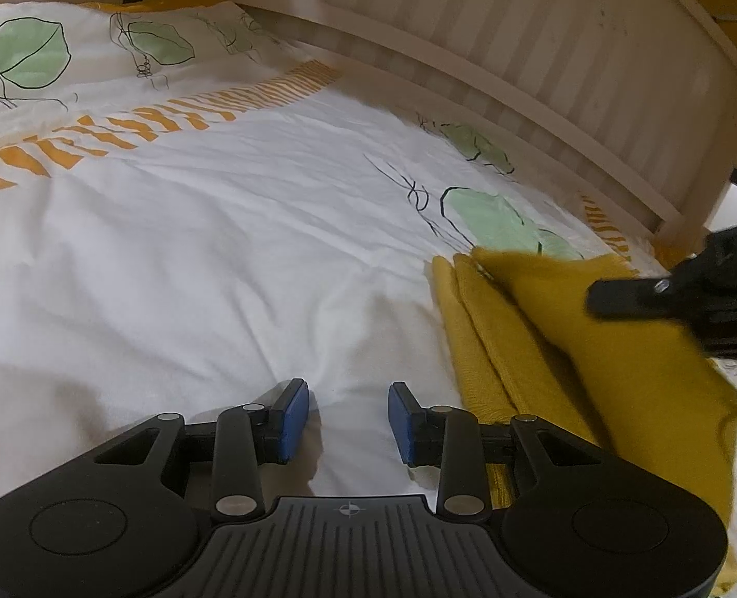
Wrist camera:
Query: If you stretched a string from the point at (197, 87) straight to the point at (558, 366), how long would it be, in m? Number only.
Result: 0.584
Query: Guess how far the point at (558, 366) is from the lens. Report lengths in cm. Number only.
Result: 19.1
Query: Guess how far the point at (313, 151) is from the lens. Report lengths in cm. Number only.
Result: 40.9
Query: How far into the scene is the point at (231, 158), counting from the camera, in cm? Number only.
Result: 29.7
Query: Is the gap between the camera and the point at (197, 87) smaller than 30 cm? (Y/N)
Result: N
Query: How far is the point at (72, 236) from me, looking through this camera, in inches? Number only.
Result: 5.5
